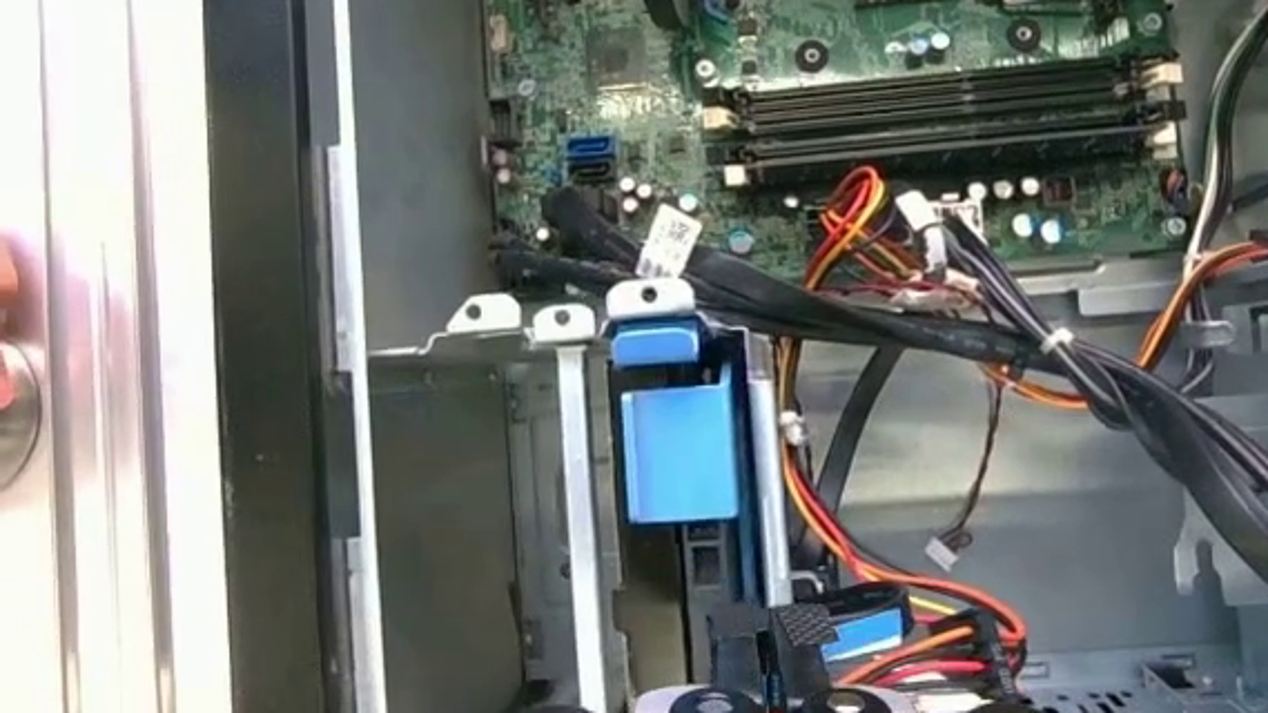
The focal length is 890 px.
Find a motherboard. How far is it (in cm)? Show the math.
Location: (749, 1)
Edge pixels: (486, 18), (1166, 18)
Span in pixels = 1166 - 486 = 680 px
Real span ~ 24.3 cm
Depth = focal length * real span / span in pixels = 890 * 24.3 / 680 = 31.8 cm
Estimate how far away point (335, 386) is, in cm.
17.0
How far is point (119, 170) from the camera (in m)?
0.361
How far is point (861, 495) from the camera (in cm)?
32.4
